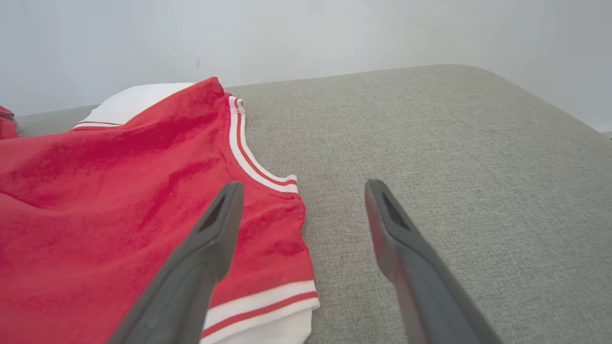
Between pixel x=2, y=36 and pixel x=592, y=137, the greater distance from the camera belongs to pixel x=2, y=36.
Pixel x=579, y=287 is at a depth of 6.1 inches.
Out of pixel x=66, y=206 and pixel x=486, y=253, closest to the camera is pixel x=486, y=253.
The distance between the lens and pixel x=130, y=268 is 6.9 inches.
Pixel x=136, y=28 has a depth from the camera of 21.9 inches.
